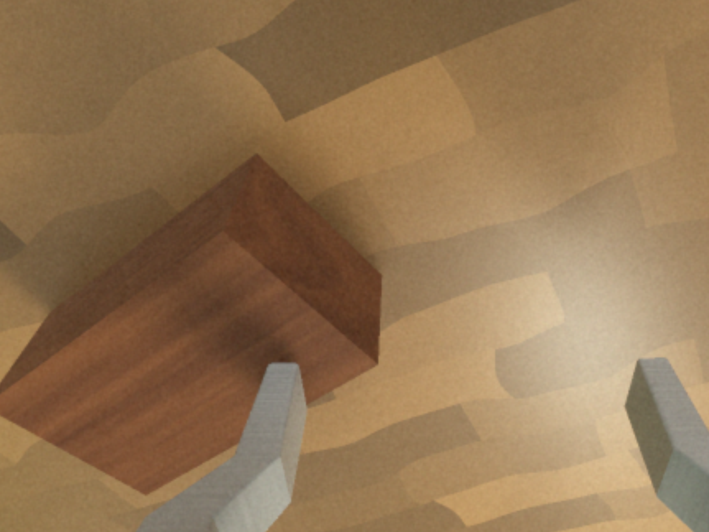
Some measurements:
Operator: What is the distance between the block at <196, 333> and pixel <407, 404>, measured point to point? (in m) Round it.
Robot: 0.08
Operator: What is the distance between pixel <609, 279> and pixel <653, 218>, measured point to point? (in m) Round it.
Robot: 0.02
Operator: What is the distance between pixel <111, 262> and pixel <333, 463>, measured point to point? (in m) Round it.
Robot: 0.10
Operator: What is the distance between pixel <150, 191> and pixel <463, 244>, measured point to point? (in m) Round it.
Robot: 0.08
